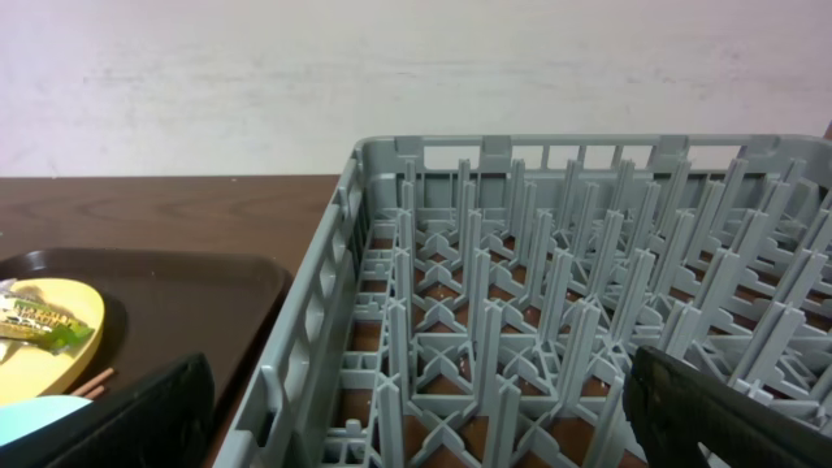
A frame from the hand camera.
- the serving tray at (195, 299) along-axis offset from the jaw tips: 24 cm
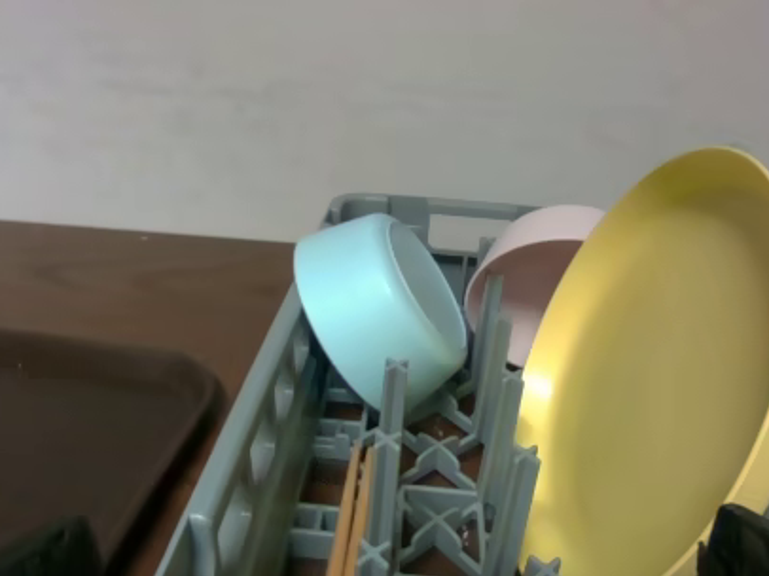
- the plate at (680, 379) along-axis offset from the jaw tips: 14 cm
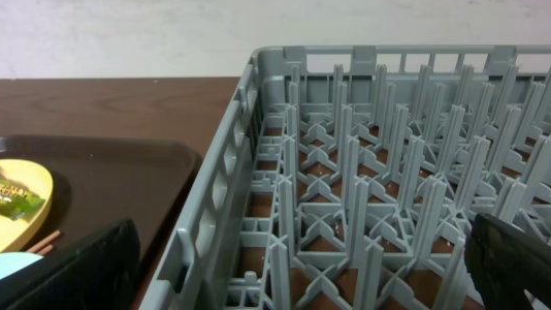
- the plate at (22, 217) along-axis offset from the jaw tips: 17 cm
